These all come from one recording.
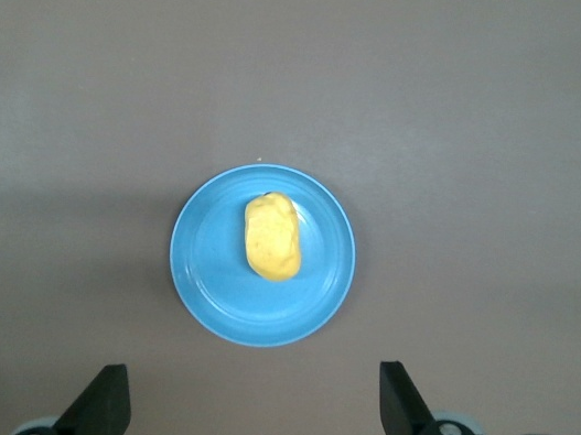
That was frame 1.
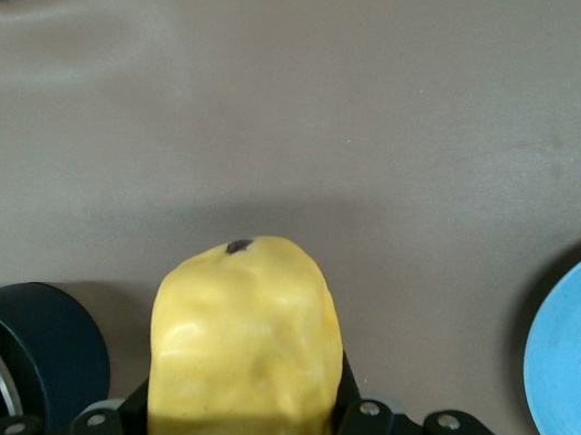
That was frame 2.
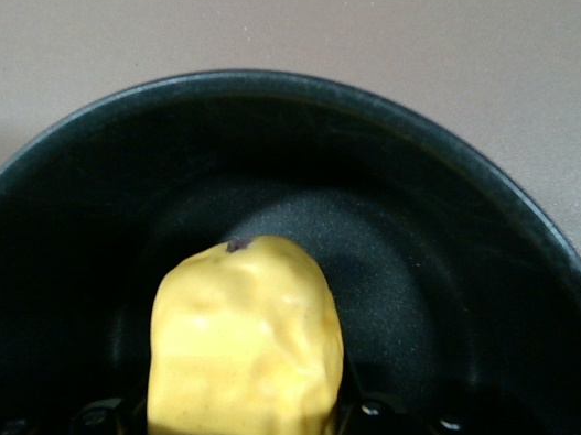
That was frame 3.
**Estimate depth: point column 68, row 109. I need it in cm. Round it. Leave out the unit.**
20

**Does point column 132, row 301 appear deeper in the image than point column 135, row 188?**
Yes

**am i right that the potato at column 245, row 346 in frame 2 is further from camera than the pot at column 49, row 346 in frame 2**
No

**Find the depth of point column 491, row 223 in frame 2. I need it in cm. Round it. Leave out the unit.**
31

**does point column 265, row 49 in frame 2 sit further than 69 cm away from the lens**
No

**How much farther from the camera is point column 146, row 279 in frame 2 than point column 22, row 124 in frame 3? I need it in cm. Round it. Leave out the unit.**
17

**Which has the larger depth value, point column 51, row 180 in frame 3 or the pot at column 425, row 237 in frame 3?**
pot at column 425, row 237 in frame 3

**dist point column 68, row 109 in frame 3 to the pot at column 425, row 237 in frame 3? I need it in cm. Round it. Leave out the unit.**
17

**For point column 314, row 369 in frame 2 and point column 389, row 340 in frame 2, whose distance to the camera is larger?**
point column 389, row 340 in frame 2

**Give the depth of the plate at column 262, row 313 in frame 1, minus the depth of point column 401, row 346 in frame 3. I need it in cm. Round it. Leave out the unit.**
31

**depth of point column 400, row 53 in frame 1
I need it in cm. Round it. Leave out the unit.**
46

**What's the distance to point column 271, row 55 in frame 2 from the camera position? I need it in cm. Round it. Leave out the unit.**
34

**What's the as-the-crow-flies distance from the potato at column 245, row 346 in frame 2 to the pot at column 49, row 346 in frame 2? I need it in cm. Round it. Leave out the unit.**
28

